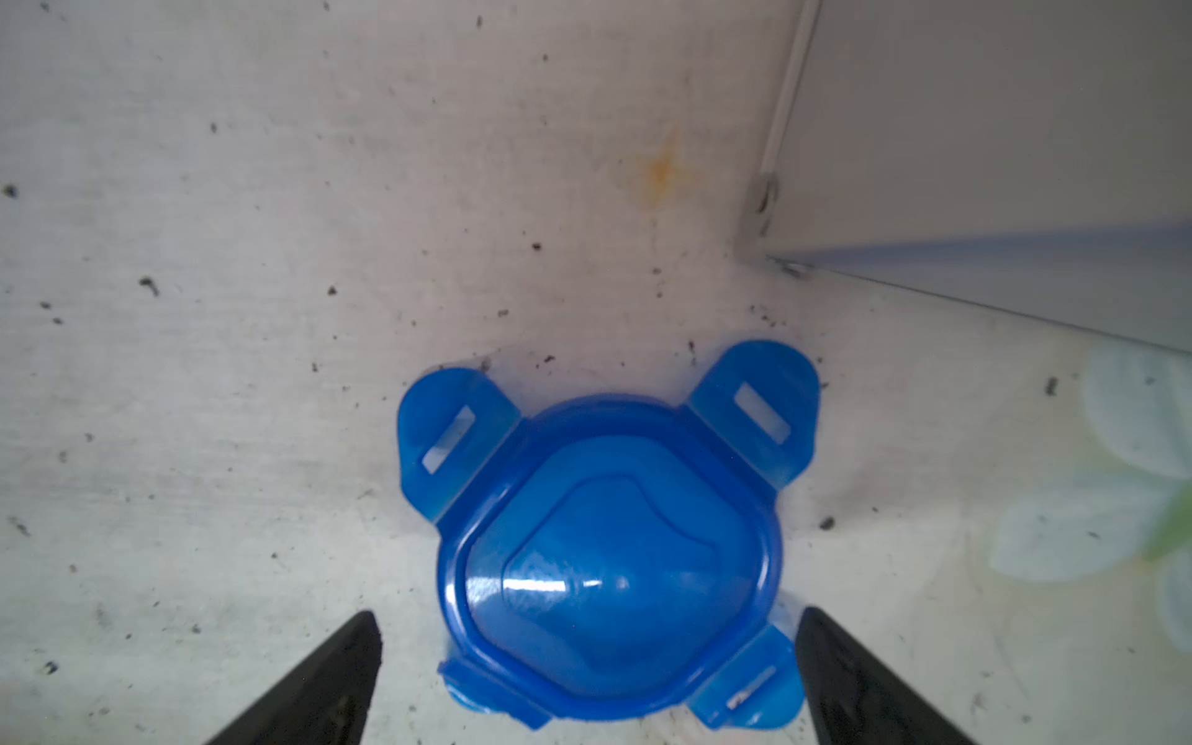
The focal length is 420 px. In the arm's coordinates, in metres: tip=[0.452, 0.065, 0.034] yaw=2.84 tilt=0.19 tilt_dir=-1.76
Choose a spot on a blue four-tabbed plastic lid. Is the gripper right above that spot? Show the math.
Blue four-tabbed plastic lid: at (602, 508)
Spot straight below the gripper: (588, 576)
Gap right in the picture ≈ 0.004 m
Gap up in the picture ≈ 0.019 m
Picture right, in the arm's axes = (cos(yaw), sin(yaw)) = (cos(2.84), sin(2.84)) = (-0.955, 0.297)
Picture up, in the arm's axes = (-sin(yaw), cos(yaw)) = (-0.297, -0.955)
Move = gap right × picture right + gap up × picture up = 0.004 × (-0.955, 0.297) + 0.019 × (-0.297, -0.955) = (-0.009, -0.017) m
Goal = tip + move = (0.452, 0.065) + (-0.009, -0.017) = (0.443, 0.048) m
Distance to move = √((-0.009)² + (-0.017)²) = 0.019 m
Lined up (within 0.02 m)? 0.019 < 0.02, so yes
